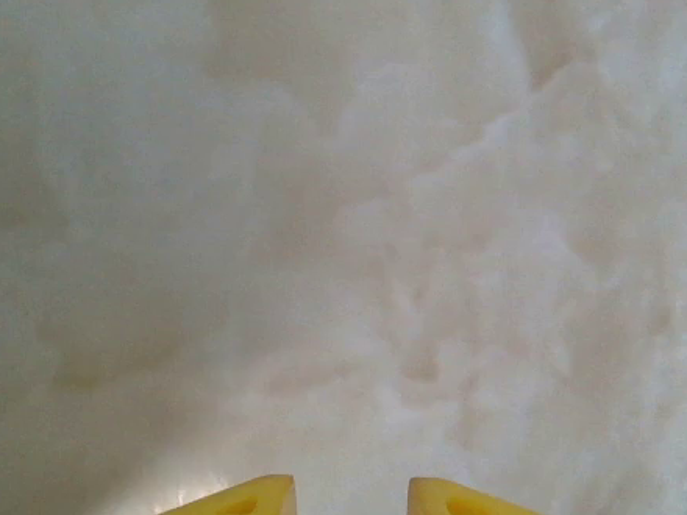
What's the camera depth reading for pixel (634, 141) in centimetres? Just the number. 19.7
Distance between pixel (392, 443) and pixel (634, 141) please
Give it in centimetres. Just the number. 12.9
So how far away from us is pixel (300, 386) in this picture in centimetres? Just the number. 11.6
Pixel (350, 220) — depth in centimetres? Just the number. 11.8
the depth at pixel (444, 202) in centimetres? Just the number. 13.6
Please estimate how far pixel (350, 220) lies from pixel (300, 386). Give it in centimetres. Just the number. 3.3
